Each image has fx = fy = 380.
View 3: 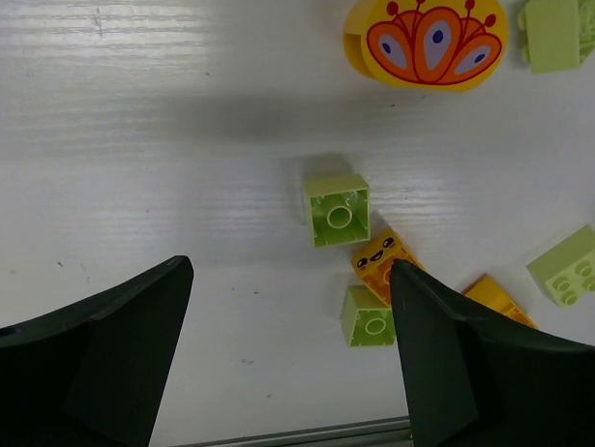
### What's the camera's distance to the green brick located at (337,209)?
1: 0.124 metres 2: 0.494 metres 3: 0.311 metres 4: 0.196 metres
4: 0.196 metres

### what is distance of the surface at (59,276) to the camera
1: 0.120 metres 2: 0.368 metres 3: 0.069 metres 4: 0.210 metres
4: 0.210 metres

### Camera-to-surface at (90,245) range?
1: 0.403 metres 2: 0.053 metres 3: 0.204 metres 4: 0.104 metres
3: 0.204 metres

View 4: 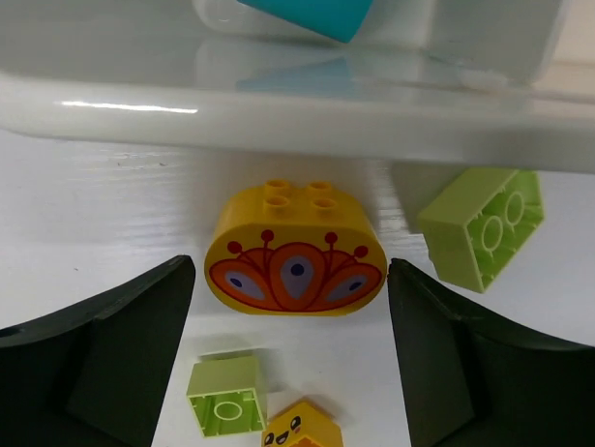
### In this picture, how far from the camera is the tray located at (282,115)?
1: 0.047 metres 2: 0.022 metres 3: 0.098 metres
1: 0.047 metres

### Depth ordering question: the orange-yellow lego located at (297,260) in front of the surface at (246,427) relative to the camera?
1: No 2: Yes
2: Yes

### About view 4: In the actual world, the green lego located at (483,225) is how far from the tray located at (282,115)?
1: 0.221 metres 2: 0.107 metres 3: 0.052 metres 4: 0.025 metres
2: 0.107 metres

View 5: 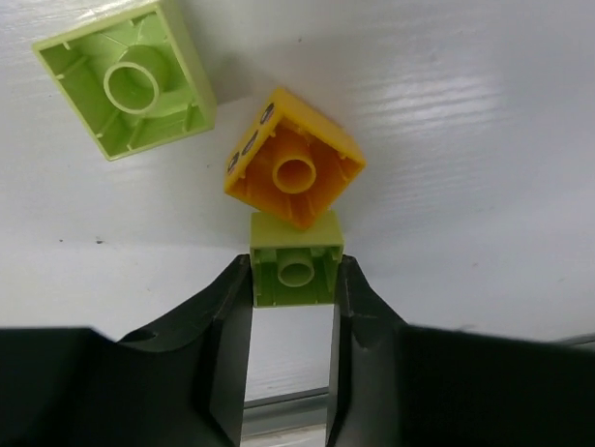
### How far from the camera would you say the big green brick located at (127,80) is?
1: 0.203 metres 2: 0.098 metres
2: 0.098 metres

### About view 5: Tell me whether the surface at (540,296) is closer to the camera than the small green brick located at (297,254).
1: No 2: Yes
1: No

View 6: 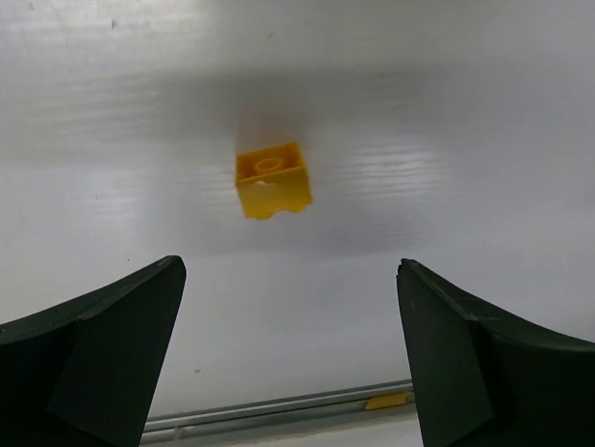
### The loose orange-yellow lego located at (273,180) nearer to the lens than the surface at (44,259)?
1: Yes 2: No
1: Yes

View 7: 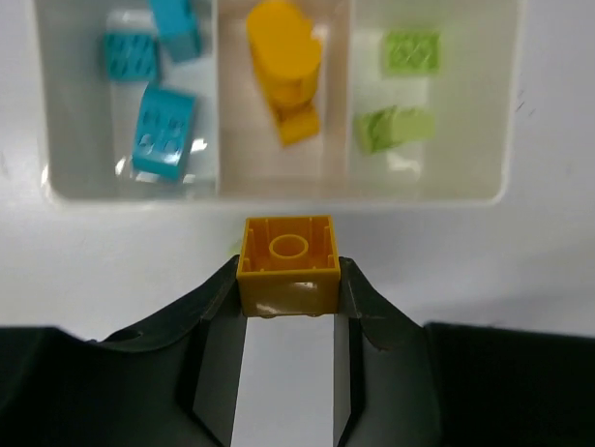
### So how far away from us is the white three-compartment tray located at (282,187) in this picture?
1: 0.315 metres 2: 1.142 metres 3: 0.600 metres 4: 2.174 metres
1: 0.315 metres

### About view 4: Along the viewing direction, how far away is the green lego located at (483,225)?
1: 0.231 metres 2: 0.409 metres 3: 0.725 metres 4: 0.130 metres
4: 0.130 metres

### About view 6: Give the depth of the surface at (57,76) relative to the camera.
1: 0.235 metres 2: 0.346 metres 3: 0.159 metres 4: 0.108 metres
3: 0.159 metres

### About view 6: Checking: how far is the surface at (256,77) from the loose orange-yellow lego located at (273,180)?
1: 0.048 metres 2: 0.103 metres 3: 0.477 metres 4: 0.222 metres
1: 0.048 metres

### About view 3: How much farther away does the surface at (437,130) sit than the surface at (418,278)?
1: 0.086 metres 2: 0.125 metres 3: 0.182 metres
1: 0.086 metres

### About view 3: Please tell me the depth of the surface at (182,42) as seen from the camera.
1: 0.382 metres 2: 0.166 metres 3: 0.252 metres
2: 0.166 metres

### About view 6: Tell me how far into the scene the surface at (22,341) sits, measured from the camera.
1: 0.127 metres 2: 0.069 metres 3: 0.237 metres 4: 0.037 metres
2: 0.069 metres

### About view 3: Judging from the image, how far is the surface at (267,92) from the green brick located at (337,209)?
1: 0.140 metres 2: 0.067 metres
2: 0.067 metres

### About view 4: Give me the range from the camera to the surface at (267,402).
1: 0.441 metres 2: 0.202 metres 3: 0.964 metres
2: 0.202 metres

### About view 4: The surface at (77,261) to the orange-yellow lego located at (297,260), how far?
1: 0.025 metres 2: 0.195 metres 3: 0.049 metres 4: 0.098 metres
4: 0.098 metres

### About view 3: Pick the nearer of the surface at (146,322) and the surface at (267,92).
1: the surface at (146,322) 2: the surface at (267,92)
1: the surface at (146,322)

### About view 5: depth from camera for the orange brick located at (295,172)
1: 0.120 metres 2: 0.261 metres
1: 0.120 metres

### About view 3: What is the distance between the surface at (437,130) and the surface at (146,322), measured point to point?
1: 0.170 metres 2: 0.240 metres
1: 0.170 metres

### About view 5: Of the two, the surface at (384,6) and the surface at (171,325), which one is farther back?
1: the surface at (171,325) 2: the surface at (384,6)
2: the surface at (384,6)

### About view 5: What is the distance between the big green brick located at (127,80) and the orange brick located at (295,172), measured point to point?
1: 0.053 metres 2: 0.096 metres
1: 0.053 metres

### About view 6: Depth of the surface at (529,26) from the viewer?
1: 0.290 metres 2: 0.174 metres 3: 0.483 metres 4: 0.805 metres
2: 0.174 metres

